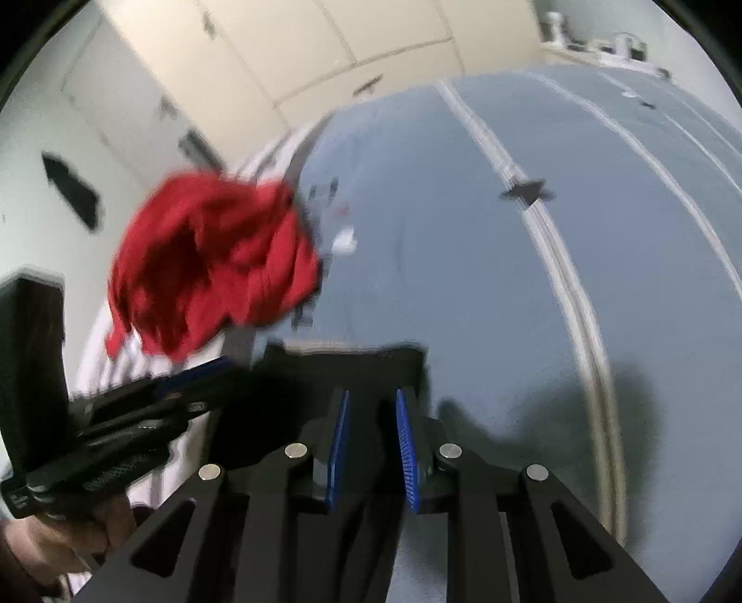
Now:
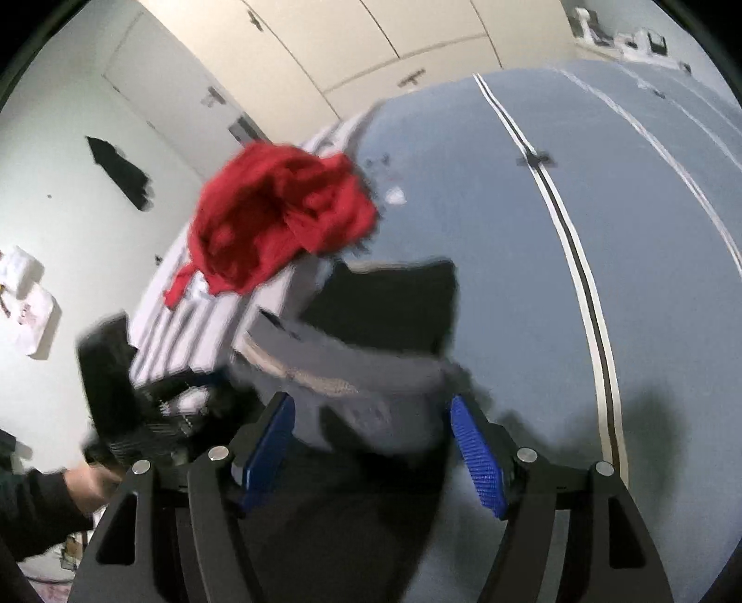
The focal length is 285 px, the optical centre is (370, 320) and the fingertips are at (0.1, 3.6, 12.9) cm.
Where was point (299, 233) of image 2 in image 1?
[225, 296]
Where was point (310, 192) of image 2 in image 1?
[236, 241]
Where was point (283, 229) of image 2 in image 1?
[208, 289]
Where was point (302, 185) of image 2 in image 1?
[226, 234]
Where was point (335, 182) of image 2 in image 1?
[267, 226]
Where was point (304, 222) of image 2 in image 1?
[231, 281]
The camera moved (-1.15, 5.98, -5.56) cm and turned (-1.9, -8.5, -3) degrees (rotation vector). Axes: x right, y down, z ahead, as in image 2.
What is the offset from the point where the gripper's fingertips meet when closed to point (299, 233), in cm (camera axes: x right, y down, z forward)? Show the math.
Same point in image 1: (225, 296)
Lens distortion: small
Without the rotation = (225, 296) rotated by (1.9, 8.5, 3) degrees = (276, 282)
Disparity in y = 282 - 233 = 49 px
Pixels from centre = 282 - 320 = -38 px
Depth = (focal length * move down - pixels from centre * move ahead) / disparity = (285 * 5.98 - (-38) * (-5.56)) / 49 = (1704.3 - 211.28) / 49 = 1493.02 / 49 = 30.5 cm
Right of the camera: about -8.0 cm
Down from the camera: about -9.8 cm
From the fingertips = (right, down, depth) - fingertips = (-8.0, -9.8, 30.5) - (0.1, 3.6, 12.9) = (-8.1, -13.4, 17.6) cm
Is that point where the fingertips would close? no
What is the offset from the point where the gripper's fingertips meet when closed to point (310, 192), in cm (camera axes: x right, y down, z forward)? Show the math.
Same point in image 1: (236, 241)
Lens distortion: too large to triangulate
Depth: about 29.1 cm
Right of the camera: about -6.7 cm
Down from the camera: about -14.3 cm
From the fingertips = (right, down, depth) - fingertips = (-6.7, -14.3, 29.1) - (0.1, 3.6, 12.9) = (-6.8, -17.9, 16.2) cm
Is that point where the fingertips would close? no
